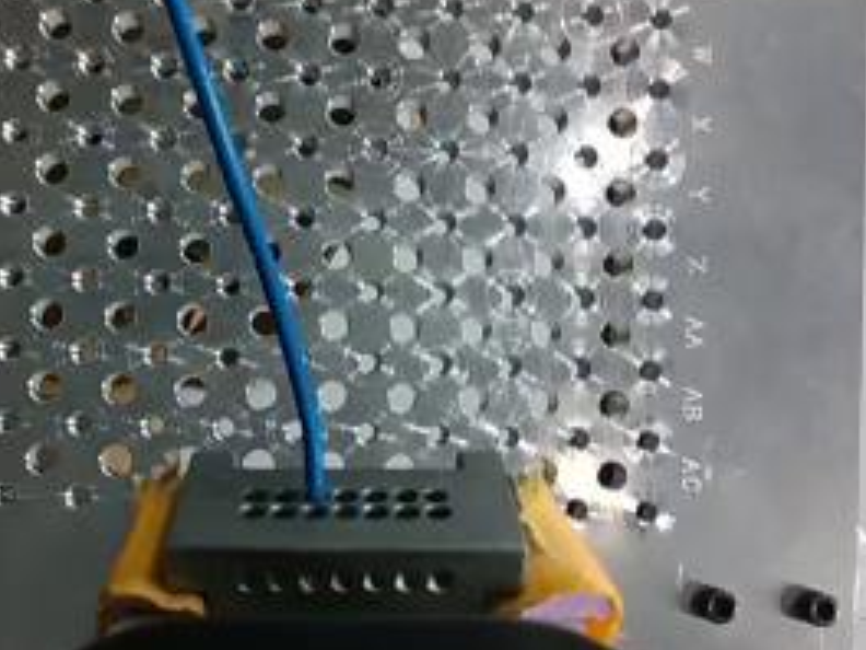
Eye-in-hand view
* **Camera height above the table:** 27.7cm
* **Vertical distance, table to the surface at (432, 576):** 17.0cm
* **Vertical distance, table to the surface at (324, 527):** 16.7cm
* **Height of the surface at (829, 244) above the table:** 0.0cm
